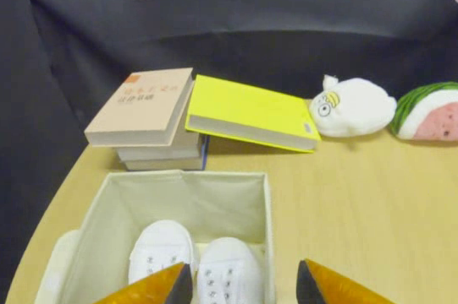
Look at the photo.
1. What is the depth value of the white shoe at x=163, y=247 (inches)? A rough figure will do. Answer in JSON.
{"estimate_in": 12}
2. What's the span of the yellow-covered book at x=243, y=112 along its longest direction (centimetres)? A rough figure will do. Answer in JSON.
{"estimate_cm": 26}
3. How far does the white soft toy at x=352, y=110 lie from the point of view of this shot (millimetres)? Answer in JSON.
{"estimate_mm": 520}
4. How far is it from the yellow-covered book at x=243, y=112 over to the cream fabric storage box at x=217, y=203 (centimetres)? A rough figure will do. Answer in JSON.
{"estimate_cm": 25}
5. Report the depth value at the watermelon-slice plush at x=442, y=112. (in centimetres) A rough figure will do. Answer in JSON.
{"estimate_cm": 49}
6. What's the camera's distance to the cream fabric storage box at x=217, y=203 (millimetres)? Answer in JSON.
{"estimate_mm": 312}
